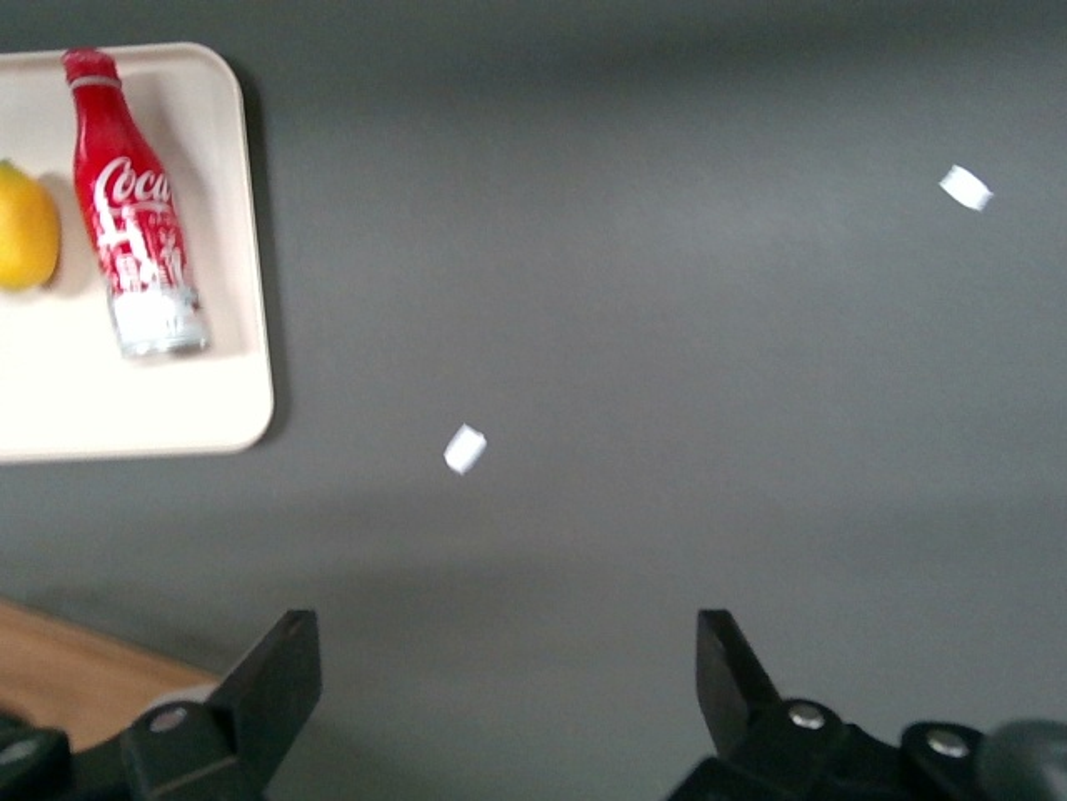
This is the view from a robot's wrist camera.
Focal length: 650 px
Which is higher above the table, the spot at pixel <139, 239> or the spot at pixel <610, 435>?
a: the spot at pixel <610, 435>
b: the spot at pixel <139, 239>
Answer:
b
